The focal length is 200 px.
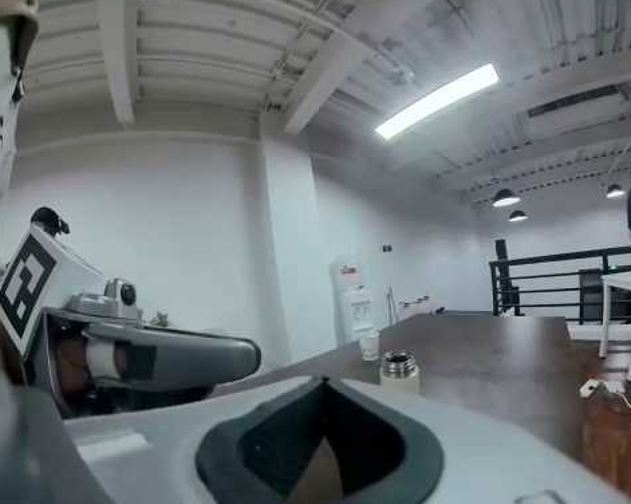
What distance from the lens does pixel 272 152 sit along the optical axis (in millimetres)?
1886

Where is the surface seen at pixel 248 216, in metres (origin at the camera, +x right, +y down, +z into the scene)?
(-0.637, -0.346, 1.899)

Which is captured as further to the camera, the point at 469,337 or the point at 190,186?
the point at 190,186

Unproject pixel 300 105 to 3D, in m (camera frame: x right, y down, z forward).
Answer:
(-0.140, -1.313, 1.640)

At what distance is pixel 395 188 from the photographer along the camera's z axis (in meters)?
3.169

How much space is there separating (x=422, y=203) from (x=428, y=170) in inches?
30.87

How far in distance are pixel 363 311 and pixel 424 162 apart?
10.102 feet

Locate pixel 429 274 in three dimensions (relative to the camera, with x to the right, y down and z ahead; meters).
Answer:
(2.027, 0.355, 3.281)

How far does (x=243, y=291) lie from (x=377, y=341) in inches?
56.79

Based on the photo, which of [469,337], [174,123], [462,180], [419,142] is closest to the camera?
[469,337]

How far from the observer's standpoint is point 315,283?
187.9 centimetres

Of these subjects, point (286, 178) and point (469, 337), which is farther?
point (286, 178)

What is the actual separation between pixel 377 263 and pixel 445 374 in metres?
2.298

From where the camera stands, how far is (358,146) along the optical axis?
9.127 ft

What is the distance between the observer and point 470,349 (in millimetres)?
518

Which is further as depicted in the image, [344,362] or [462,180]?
[462,180]

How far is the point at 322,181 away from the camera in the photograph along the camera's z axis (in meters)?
2.428

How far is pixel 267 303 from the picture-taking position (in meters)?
1.850

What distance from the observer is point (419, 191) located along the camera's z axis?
356.6cm

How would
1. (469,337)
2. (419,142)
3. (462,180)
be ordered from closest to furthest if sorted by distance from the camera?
(469,337) → (419,142) → (462,180)

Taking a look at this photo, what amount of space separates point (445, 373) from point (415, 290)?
2876 mm

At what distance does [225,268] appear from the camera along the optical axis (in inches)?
67.23

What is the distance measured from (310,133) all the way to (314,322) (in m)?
2.186
